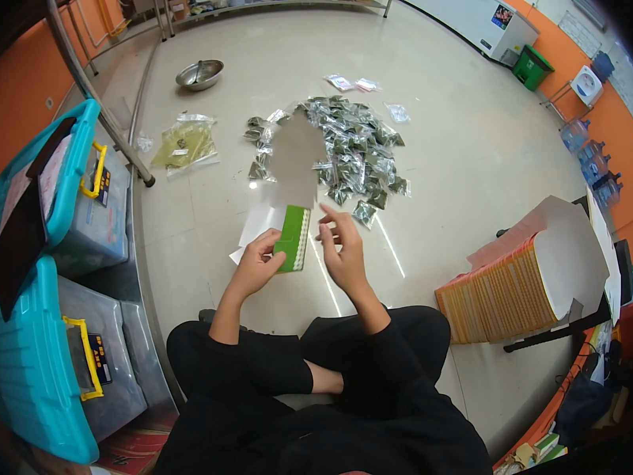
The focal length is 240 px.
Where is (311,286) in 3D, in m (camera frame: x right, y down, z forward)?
(-0.014, 0.135, 0.661)

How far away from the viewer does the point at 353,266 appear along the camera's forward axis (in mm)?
359

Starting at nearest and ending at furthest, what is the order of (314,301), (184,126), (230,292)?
1. (230,292)
2. (314,301)
3. (184,126)

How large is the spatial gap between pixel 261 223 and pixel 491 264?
0.549 metres

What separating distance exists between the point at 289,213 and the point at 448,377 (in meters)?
0.644

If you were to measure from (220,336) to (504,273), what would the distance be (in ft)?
1.863

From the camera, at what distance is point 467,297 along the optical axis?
0.520 meters

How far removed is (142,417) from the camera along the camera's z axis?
318 mm

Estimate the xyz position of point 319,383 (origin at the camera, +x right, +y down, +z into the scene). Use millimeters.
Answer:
(10, 307, 447)

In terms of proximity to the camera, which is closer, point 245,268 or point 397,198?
point 245,268

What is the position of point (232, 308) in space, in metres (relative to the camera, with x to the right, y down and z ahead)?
(-0.128, 0.109, 0.346)

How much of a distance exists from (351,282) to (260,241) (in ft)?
0.511

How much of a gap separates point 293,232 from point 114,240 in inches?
16.81

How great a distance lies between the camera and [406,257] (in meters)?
0.723

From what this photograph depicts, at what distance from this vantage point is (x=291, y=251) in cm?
39.7

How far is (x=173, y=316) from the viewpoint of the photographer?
54.4 centimetres

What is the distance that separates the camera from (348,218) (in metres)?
0.381

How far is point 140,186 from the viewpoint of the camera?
662mm

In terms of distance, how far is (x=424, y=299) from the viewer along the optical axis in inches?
25.95

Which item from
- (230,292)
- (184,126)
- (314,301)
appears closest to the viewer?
(230,292)

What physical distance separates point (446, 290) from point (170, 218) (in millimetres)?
847

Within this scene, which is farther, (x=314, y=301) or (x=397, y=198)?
(x=397, y=198)
